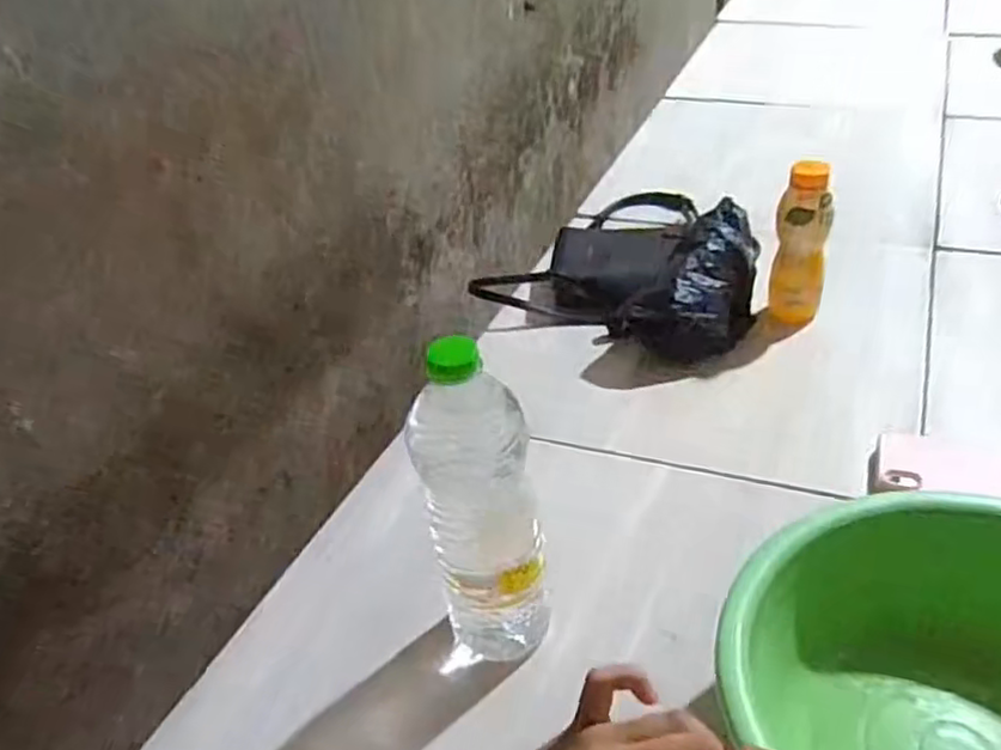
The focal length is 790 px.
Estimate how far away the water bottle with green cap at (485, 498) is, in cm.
54.3
